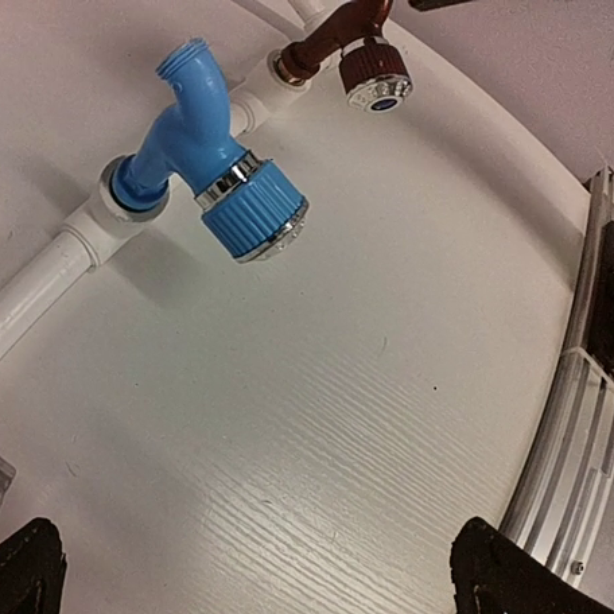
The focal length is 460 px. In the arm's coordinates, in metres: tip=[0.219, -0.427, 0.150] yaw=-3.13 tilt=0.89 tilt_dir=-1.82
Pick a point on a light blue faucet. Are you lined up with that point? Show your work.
Light blue faucet: pixel (251, 202)
Where the gripper would land if lowered vertically: (179, 520)
Error right in the image ~ 0.005 m
Error up in the image ~ 0.116 m
Image right, in the arm's axes = (cos(yaw), sin(yaw)) = (cos(-3.13), sin(-3.13)) = (-1.000, -0.012)
Image up, in the arm's axes = (-sin(yaw), cos(yaw)) = (0.012, -1.000)
Move = error right * image right + error up * image up = 0.005 * (-1.000, -0.012) + 0.116 * (0.012, -1.000) = (-0.004, -0.116) m
New position = tip + move = (0.219, -0.427) + (-0.004, -0.116) = (0.215, -0.543) m
Length of the move = sqrt((-0.004)**2 + (-0.116)**2) = 0.116 m
Lined up (within 0.02 m)? 0.116 >= 0.02, so no
